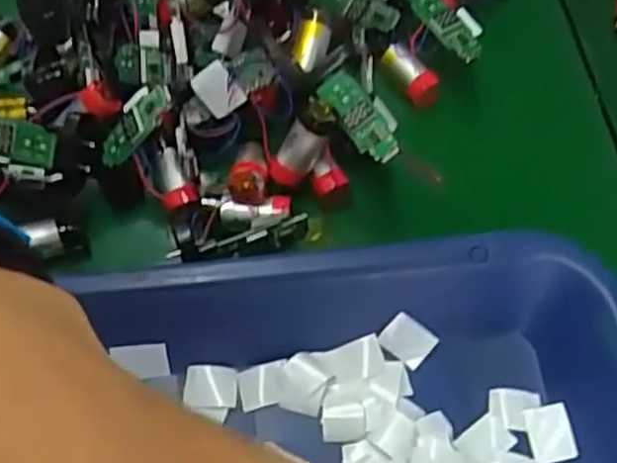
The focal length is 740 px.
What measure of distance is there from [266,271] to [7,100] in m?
0.146

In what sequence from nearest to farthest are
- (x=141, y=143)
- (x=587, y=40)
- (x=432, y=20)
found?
(x=141, y=143) → (x=432, y=20) → (x=587, y=40)

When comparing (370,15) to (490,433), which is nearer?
(490,433)

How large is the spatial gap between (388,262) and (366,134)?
0.184 feet

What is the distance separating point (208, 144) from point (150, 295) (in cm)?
6.7

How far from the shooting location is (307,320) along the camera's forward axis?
0.916 feet

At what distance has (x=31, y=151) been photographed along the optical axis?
0.300m

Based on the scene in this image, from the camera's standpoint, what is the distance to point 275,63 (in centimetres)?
29.5

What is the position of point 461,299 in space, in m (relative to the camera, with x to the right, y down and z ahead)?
(0.058, 0.026, 0.280)

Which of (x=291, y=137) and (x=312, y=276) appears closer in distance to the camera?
(x=312, y=276)

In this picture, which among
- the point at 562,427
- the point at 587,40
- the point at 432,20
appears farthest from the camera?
the point at 587,40

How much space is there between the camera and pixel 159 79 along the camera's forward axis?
290 millimetres

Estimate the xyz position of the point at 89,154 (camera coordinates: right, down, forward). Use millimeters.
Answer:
(-88, -31, 304)

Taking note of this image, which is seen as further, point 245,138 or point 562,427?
point 245,138

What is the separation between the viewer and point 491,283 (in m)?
0.277

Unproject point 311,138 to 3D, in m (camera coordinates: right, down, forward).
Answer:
(0.001, -0.037, 0.298)

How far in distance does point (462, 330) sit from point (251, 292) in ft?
0.271

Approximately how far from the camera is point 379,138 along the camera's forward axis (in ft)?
0.973

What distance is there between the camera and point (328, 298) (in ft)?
0.907

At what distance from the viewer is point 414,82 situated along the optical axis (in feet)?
1.109

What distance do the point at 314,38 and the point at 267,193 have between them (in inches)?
2.86

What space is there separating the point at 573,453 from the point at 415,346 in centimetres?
6.8

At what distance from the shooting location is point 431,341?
0.282 metres
